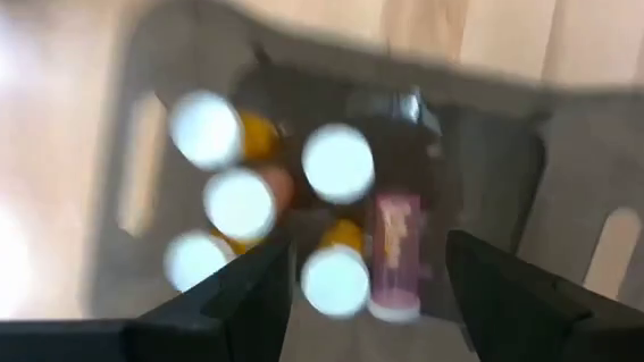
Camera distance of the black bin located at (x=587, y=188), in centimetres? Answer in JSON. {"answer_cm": 19.3}
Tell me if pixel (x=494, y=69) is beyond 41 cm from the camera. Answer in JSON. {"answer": false}
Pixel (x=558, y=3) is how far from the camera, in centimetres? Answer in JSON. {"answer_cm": 18.1}
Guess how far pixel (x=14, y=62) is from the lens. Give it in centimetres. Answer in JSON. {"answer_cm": 21.8}
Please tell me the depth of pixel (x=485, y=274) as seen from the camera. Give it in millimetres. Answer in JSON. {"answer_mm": 81}
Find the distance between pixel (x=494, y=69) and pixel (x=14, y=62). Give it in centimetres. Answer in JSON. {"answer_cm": 27.0}
